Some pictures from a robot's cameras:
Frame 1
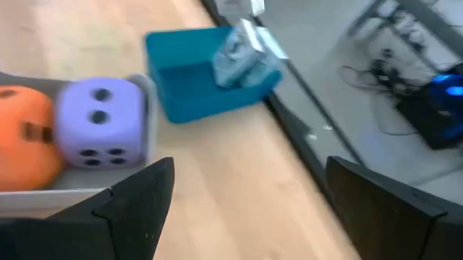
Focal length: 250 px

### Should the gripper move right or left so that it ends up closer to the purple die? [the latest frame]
left

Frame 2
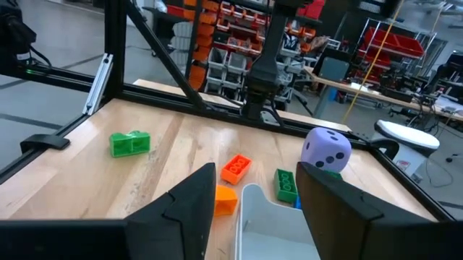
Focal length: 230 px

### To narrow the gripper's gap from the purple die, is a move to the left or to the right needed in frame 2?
right

